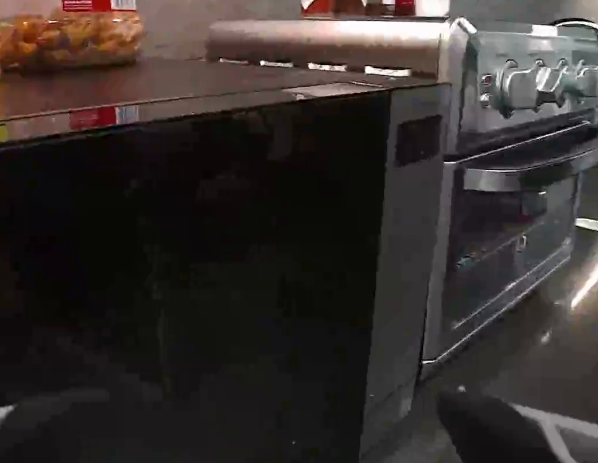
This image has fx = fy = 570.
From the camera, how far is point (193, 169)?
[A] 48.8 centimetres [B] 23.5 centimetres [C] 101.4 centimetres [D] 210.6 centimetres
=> B
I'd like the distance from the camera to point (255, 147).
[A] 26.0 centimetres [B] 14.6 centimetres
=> A
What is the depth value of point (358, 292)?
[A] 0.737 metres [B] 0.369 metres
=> B
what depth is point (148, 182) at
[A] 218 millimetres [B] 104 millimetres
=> A
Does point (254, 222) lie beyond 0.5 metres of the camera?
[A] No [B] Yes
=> A
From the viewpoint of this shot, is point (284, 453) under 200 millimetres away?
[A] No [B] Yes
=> A
